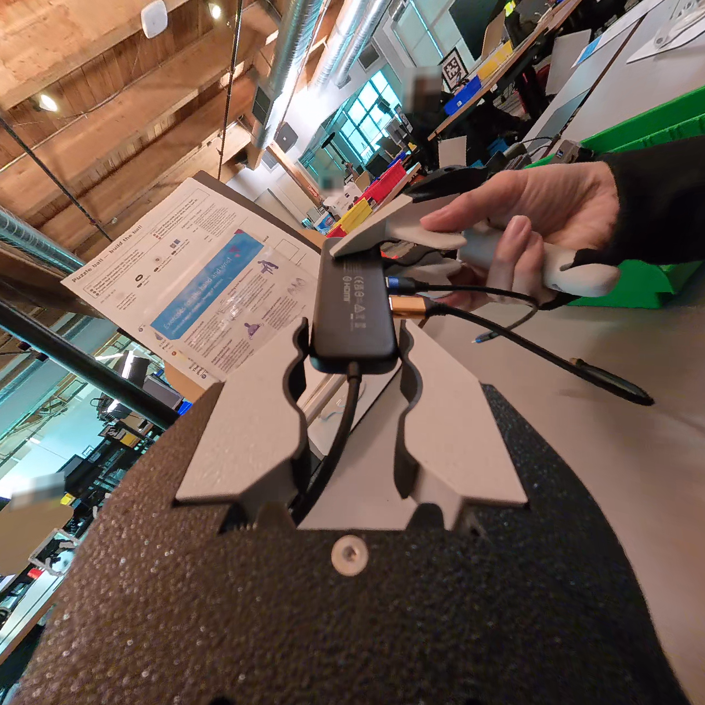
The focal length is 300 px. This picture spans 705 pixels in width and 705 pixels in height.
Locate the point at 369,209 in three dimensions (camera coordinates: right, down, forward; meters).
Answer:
(0.119, -0.996, 2.054)

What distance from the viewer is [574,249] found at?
0.595 feet

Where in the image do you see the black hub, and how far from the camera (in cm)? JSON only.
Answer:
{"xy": [353, 305], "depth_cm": 14.5}

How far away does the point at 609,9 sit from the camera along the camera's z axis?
298.2 cm

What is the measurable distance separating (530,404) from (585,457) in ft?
0.24

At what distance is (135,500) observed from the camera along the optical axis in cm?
6.2

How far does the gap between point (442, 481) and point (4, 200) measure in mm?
4875

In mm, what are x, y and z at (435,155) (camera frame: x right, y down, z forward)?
(974, -2318, 3480)

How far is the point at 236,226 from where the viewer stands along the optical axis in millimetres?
504

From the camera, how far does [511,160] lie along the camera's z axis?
72.9 centimetres

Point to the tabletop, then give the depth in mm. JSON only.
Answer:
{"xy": [572, 438], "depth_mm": 257}

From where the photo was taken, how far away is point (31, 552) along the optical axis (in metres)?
1.33

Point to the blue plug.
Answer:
(394, 283)

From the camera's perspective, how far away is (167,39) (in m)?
3.35

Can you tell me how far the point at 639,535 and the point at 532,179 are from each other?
0.779 ft

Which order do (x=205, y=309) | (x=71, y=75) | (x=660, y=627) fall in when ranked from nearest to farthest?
(x=660, y=627) < (x=205, y=309) < (x=71, y=75)

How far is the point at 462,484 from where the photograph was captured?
0.07 meters

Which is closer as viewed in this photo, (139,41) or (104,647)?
(104,647)

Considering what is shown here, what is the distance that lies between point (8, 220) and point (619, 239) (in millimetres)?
3907

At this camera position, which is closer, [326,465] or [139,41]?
[326,465]
